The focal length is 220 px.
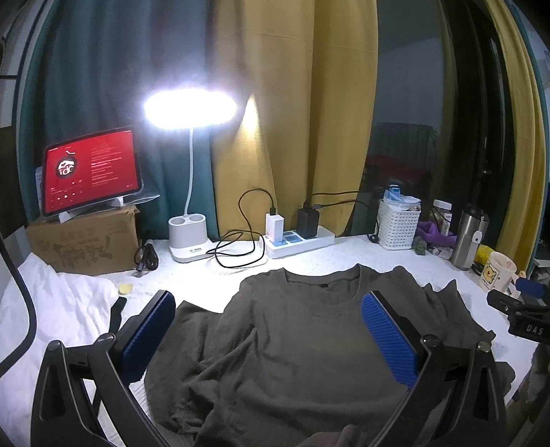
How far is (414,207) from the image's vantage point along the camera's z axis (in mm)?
487

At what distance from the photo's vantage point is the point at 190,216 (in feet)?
1.621

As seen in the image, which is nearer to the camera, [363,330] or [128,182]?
[363,330]

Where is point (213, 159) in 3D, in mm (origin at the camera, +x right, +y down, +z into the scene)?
(-135, -143, 463)

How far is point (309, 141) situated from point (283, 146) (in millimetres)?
79

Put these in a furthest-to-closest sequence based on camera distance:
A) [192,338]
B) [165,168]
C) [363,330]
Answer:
[165,168], [363,330], [192,338]

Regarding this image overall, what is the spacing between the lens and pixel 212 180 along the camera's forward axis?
47.7 centimetres

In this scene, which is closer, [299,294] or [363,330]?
[363,330]

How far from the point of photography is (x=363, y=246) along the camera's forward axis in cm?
55.2

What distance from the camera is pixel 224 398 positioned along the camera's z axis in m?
0.179

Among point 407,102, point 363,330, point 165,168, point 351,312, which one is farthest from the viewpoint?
point 407,102

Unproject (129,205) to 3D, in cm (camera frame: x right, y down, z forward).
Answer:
(-28.8, -3.8, 36.7)

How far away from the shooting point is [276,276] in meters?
0.404

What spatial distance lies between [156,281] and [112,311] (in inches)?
4.64

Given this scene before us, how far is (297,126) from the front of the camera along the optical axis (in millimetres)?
461

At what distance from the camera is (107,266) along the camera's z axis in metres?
0.351

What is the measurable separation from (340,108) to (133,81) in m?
0.462

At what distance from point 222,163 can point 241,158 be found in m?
0.046

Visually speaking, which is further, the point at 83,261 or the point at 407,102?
the point at 407,102

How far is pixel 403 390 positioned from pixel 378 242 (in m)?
0.440

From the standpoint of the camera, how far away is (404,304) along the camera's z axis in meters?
0.329

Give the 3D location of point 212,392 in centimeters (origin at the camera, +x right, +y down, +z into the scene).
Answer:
(-6.6, 18.0, 17.6)

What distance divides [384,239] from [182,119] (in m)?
0.564
